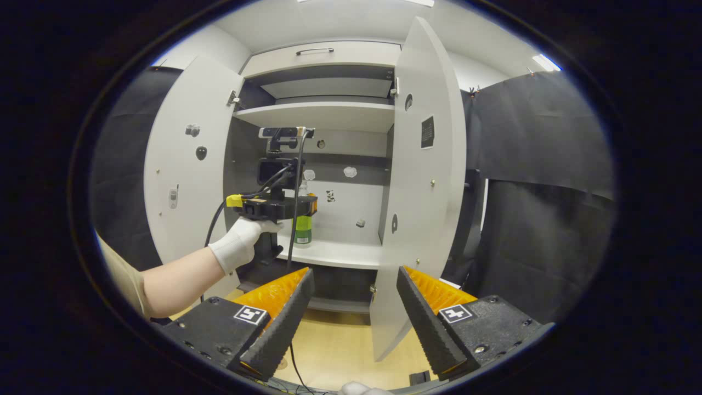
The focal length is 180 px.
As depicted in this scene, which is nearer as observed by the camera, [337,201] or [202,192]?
[202,192]

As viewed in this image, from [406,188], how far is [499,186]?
2.638 ft

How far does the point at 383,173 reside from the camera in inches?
26.42

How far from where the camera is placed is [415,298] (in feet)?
0.314

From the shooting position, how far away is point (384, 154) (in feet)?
2.151

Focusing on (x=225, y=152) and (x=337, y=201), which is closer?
(x=225, y=152)

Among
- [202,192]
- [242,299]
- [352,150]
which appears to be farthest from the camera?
[352,150]

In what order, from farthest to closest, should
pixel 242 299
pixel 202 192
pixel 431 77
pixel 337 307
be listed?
pixel 337 307, pixel 202 192, pixel 431 77, pixel 242 299

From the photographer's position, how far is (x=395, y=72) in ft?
1.142

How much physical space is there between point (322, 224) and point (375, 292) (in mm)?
397

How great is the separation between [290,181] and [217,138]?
0.309 m

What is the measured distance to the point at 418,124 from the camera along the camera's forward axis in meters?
0.215

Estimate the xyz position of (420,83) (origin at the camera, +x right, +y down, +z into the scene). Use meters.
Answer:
(0.100, -0.196, 0.186)

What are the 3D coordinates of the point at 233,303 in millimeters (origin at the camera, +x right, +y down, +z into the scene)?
(-67, 66, 66)

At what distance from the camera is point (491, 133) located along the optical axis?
69.3cm

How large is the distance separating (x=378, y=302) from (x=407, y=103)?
503mm

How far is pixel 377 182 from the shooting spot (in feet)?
2.226

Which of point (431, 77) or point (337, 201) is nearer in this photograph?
point (431, 77)

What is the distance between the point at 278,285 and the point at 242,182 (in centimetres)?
53.9

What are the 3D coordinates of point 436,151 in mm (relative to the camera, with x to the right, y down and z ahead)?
(89, -59, 162)

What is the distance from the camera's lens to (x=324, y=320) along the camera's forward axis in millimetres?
511

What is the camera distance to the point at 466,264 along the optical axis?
3.116 feet

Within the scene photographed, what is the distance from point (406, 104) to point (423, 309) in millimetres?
339
